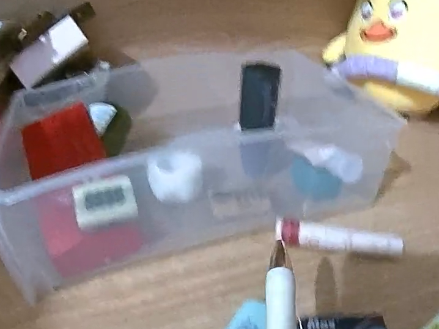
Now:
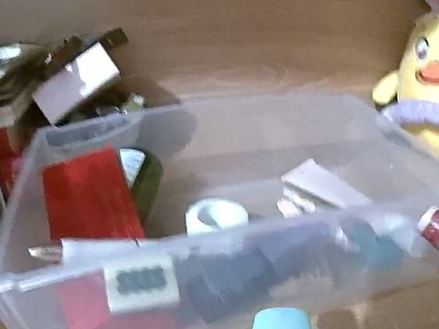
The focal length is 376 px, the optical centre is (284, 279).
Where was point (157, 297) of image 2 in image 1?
[118, 211]
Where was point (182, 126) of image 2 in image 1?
[146, 86]
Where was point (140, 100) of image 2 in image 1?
[106, 65]
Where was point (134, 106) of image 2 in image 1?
[101, 70]
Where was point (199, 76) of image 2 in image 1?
[159, 43]
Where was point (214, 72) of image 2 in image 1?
[173, 39]
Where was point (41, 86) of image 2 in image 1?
[17, 56]
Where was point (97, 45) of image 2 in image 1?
[68, 18]
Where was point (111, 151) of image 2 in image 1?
[82, 106]
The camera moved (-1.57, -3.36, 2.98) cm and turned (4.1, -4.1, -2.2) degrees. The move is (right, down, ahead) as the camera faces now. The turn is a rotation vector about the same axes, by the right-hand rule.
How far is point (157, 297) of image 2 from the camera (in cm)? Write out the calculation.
Match in image 1: (118, 211)
Lens distortion: too large to triangulate
Depth by eye: about 15.9 cm
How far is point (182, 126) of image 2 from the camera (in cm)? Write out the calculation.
Match in image 1: (146, 86)
Lens distortion: too large to triangulate
Depth by eye: about 25.5 cm
